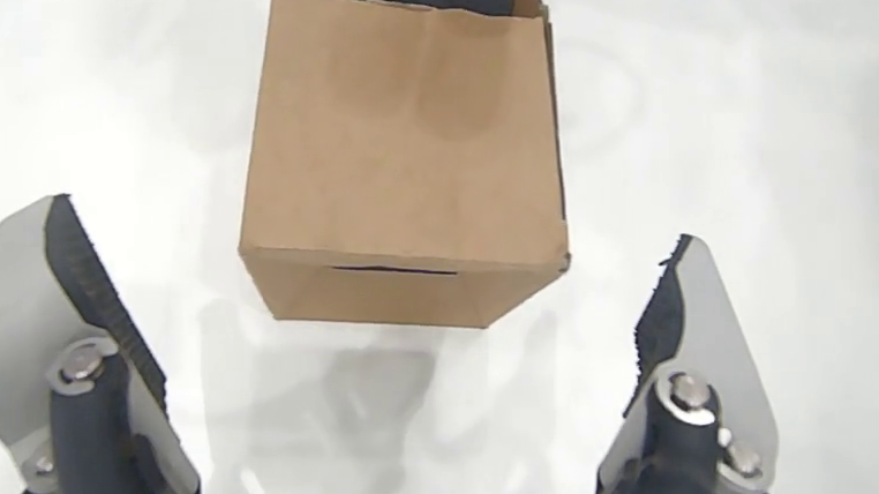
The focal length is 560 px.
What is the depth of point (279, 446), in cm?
18.4
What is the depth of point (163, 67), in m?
0.235
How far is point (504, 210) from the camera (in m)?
0.136
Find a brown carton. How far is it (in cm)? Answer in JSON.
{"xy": [406, 173], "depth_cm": 13.7}
